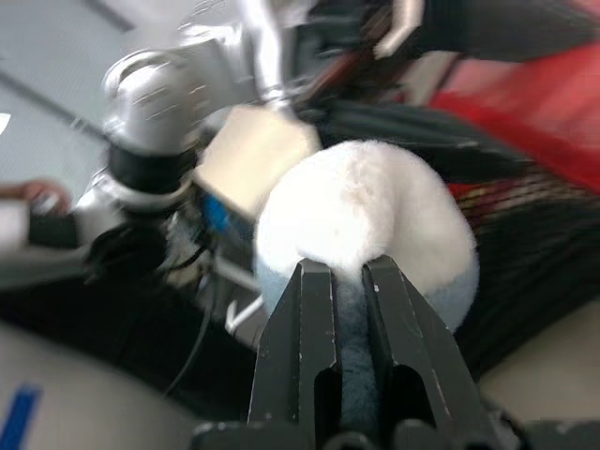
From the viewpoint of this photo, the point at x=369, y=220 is 89 mm away.
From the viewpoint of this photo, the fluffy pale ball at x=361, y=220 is 89 mm away.
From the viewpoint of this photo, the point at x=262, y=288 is 108 mm away.
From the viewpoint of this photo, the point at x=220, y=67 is 218 mm away.
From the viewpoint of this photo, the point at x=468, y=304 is 112 mm away.
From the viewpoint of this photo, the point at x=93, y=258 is 268 mm away.
